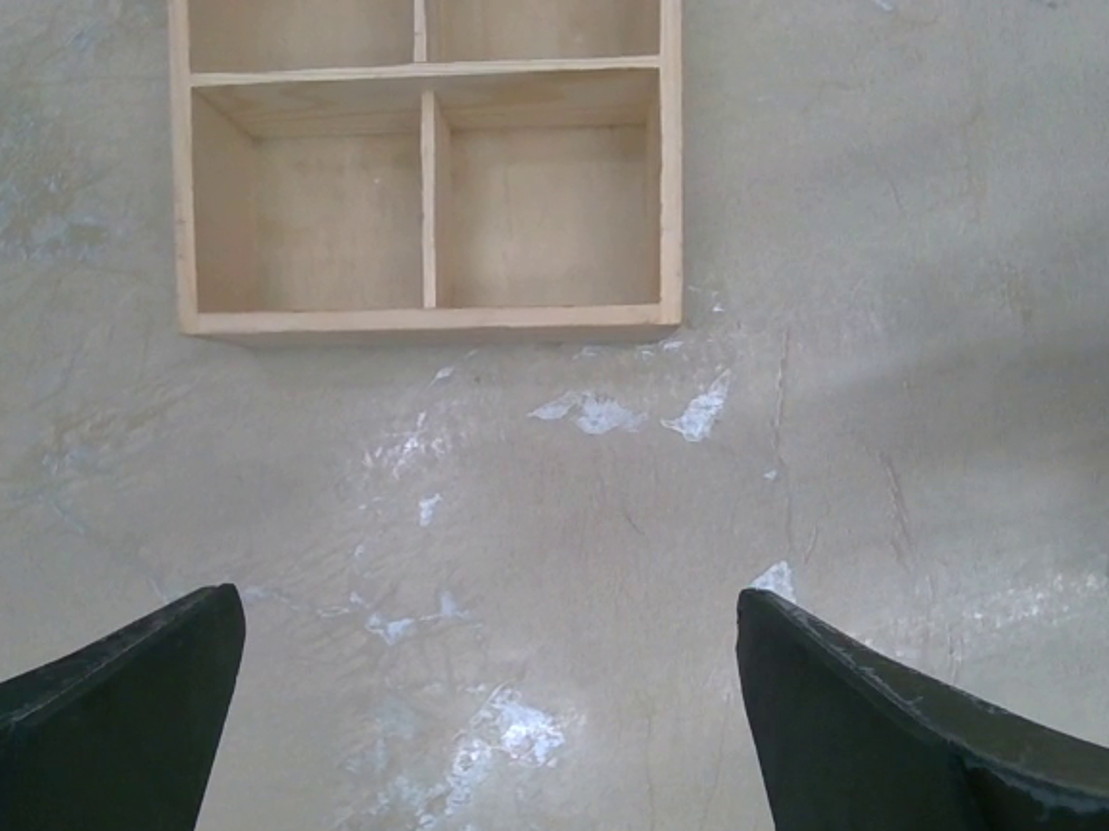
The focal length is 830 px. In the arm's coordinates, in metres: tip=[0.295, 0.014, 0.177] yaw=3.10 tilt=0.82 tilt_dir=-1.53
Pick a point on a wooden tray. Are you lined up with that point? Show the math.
Wooden tray: at (428, 144)
Going straight down, the gripper lands at: (541, 519)
Gap right in the picture ≈ -0.034 m
Gap up in the picture ≈ 0.125 m
Picture right, in the arm's axes = (cos(yaw), sin(yaw)) = (cos(3.10), sin(3.10)) = (-0.999, 0.042)
Picture up, in the arm's axes = (-sin(yaw), cos(yaw)) = (-0.042, -0.999)
Move = gap right · picture right + gap up · picture up = -0.034 · (-0.999, 0.042) + 0.125 · (-0.042, -0.999) = (0.029, -0.126) m
New position = tip + move = (0.295, 0.014) + (0.029, -0.126) = (0.324, -0.112) m
Length of the move = √(0.029² + (-0.126)²) = 0.129 m
Lined up (within 0.02 m)? 0.129 ≥ 0.02, so no
